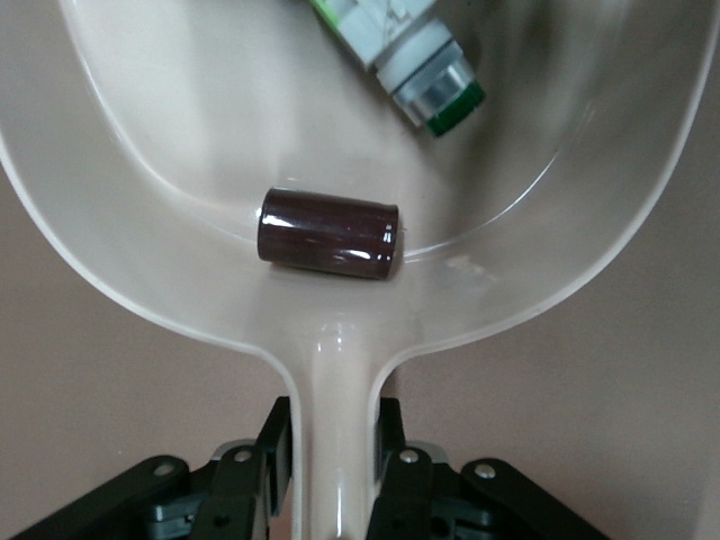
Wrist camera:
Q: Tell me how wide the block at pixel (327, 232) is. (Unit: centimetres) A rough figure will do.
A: 3 centimetres
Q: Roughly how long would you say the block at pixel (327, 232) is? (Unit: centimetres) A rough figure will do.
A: 5 centimetres
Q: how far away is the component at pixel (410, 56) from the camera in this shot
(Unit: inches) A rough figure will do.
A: 6 inches
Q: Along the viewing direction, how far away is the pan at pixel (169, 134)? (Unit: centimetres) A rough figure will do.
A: 17 centimetres
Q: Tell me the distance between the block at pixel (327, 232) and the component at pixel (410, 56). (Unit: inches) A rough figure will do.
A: 3 inches
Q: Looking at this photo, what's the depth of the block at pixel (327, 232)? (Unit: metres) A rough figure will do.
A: 0.16 metres
